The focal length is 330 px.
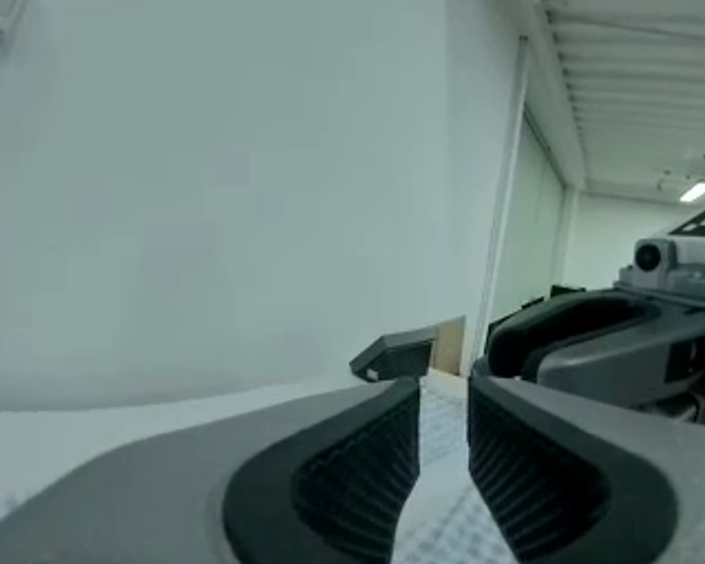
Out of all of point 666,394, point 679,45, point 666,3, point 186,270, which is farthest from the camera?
point 679,45

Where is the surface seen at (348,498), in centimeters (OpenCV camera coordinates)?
(-0.4, 5.8, 8.8)

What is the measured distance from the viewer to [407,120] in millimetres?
958

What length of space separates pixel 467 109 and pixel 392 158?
1.916 feet

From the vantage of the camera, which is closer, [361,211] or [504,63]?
[361,211]

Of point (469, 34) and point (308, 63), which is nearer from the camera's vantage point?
point (308, 63)

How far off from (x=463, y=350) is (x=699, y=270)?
1604mm

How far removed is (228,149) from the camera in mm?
599

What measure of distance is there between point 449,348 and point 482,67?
52.74 inches

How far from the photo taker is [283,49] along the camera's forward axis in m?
0.602

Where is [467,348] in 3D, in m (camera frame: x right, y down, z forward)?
(0.580, 0.363, 1.686)

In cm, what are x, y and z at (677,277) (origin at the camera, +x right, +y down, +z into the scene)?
(17.6, 0.6, 13.0)

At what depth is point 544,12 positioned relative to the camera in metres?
1.423

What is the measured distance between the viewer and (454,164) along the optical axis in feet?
4.107

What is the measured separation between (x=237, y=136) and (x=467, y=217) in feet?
3.678

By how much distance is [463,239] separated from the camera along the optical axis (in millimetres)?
1450

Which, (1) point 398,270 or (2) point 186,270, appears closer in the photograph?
(2) point 186,270

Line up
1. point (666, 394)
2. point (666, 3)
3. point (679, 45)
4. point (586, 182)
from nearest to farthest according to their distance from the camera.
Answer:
1. point (666, 394)
2. point (666, 3)
3. point (679, 45)
4. point (586, 182)

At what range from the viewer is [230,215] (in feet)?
2.113

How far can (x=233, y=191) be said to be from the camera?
633 mm

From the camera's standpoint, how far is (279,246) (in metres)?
0.746

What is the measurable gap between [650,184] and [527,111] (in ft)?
9.100

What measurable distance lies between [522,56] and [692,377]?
87.78 inches
